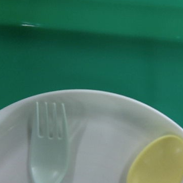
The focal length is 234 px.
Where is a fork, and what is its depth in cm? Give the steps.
Pixel: (48, 159)
Edges: (29, 163), (67, 163)
Span in the image = 67 - 29 = 38 px
True span ≈ 2.5 cm
Depth = focal length * true span / span in the image = 234 * 2.5 / 38 = 15.4 cm
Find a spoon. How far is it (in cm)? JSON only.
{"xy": [156, 177], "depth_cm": 14.8}
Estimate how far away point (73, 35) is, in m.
0.158
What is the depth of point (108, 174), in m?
0.154
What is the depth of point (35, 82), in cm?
15.9
